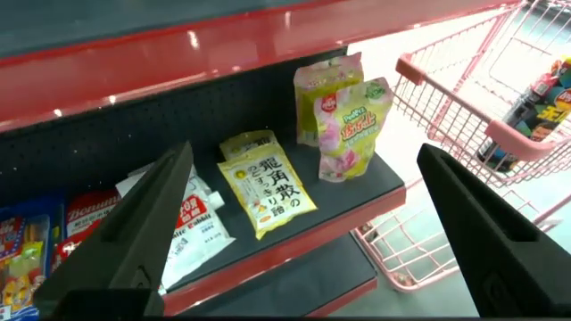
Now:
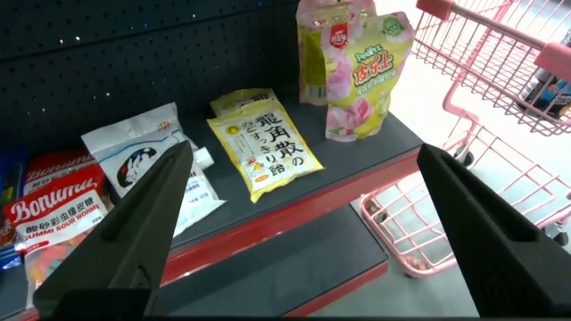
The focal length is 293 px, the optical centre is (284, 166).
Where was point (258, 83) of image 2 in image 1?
[261, 125]
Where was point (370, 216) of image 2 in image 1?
[362, 235]
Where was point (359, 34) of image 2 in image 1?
[346, 99]
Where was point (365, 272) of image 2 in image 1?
[356, 288]
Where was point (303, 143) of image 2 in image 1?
[300, 185]
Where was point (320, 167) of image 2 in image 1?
[314, 207]
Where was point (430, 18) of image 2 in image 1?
[406, 81]
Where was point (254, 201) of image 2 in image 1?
[259, 238]
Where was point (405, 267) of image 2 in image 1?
[392, 283]
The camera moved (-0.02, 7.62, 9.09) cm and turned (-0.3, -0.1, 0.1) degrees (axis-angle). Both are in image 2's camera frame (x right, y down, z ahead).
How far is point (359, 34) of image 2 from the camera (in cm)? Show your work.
In image 1: (346, 99)
Lens distortion: small
Corrected for the turn = (346, 99) rotated by (0.3, 0.1, -0.1) degrees = (346, 97)
Shift in y = 97 - 34 = 63 px
Pixels from centre = 97 - 166 = -69 px
Depth = (focal length · move down - pixels from centre · move ahead) / shift = (293 · 7.62 - (-69) · 9.09) / 63 = (2232.66 - (-627.21)) / 63 = 2859.87 / 63 = 45.4 cm
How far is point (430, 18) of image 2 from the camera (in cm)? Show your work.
In image 1: (406, 81)
Lens distortion: small
Corrected for the turn = (406, 81) rotated by (0.3, 0.1, -0.1) degrees = (407, 79)
Shift in y = 79 - 18 = 61 px
Pixels from centre = 79 - 166 = -87 px
Depth = (focal length · move down - pixels from centre · move ahead) / shift = (293 · 7.62 - (-87) · 9.09) / 61 = (2232.66 - (-790.83)) / 61 = 3023.49 / 61 = 49.6 cm
